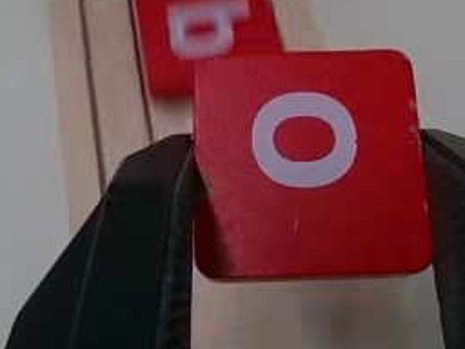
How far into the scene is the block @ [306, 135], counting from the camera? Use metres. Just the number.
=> 0.095
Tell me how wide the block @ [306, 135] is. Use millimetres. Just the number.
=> 29
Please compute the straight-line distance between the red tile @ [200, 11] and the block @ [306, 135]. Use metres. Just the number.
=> 0.077
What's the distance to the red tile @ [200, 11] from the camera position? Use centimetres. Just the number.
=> 16.6
